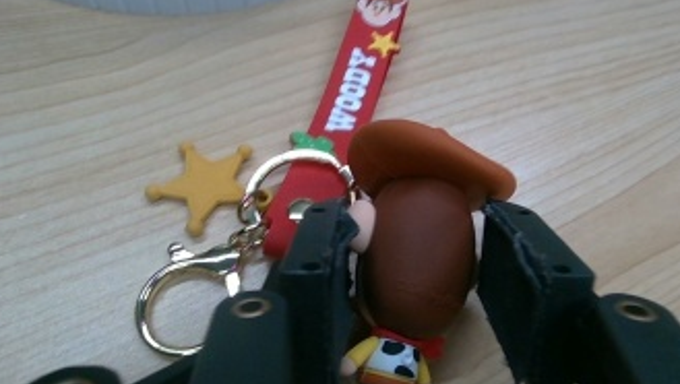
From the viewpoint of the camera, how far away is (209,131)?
0.453 feet

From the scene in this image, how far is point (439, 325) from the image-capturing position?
81mm

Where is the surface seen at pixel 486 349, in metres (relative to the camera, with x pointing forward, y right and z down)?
(0.104, 0.035, 0.038)

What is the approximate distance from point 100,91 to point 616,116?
0.171 m

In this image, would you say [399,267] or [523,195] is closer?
[399,267]

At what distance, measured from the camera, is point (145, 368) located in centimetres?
9.9

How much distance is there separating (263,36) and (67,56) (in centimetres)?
6.3

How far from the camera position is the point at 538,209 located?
5.03 inches

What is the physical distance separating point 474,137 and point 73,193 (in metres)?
0.116

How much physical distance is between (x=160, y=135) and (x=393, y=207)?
81mm

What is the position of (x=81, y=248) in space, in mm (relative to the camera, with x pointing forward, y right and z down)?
(114, -63, 14)

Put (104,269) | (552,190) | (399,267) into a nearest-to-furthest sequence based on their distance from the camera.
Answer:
1. (399,267)
2. (104,269)
3. (552,190)

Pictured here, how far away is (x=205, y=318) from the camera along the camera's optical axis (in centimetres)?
10.6

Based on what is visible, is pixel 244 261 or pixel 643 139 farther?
pixel 643 139

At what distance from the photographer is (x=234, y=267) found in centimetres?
11.1

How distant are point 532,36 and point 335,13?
77mm

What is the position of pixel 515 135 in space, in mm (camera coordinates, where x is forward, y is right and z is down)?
(144, 58, -19)

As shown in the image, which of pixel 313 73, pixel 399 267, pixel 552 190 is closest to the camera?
pixel 399 267

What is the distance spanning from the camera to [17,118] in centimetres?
13.7

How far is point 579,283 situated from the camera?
0.064 meters

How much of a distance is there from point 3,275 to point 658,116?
20.3 cm

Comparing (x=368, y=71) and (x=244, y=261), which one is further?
(x=368, y=71)

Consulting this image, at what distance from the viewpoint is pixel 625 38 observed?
0.582 ft
